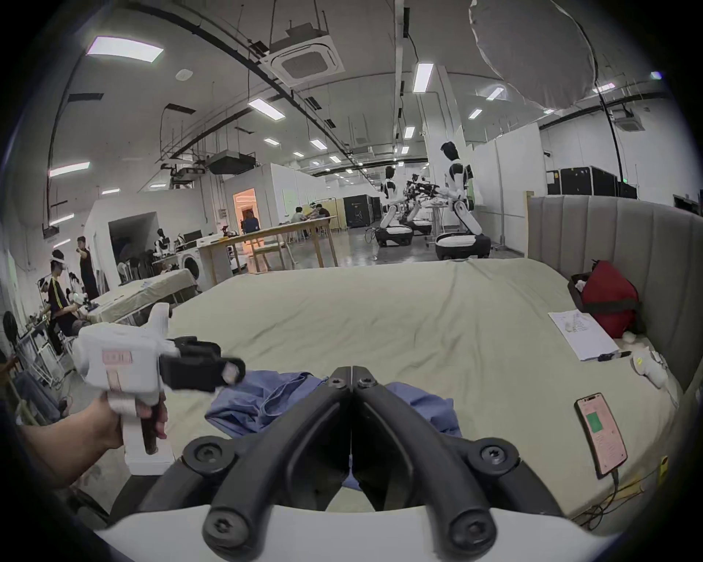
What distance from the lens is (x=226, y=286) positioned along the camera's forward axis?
4.023ft

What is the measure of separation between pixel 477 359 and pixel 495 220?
11.326ft

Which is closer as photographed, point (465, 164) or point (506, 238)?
point (465, 164)

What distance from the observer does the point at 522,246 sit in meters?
2.252

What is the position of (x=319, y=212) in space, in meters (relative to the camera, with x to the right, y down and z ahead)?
(-1.104, -2.348, 6.777)

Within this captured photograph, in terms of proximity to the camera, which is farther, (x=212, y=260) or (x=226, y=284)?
(x=212, y=260)

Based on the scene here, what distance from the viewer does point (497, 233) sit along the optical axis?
2.834 m

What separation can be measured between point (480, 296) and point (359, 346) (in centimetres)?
44.4

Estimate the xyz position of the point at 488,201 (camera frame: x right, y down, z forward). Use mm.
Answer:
(2363, -1371, 2911)

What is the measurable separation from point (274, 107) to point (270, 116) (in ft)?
1.060

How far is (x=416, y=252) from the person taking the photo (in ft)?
11.021

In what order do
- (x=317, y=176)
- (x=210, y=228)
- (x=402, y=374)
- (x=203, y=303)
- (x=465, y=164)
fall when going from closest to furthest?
(x=402, y=374), (x=203, y=303), (x=465, y=164), (x=210, y=228), (x=317, y=176)

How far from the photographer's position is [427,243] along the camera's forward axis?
11.605 feet

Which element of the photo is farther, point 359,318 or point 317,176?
point 317,176

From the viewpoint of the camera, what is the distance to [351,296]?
0.778 m

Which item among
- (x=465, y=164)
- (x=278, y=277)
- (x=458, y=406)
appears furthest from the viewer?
(x=465, y=164)

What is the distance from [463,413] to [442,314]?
0.327m

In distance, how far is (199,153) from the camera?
5223mm

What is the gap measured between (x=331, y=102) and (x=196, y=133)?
4737mm

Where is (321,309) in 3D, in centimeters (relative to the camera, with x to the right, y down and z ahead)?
(-10.3, 9.8, 70.4)

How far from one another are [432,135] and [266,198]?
5.847m

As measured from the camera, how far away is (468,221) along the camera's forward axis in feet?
7.343

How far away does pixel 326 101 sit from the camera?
5.459 meters
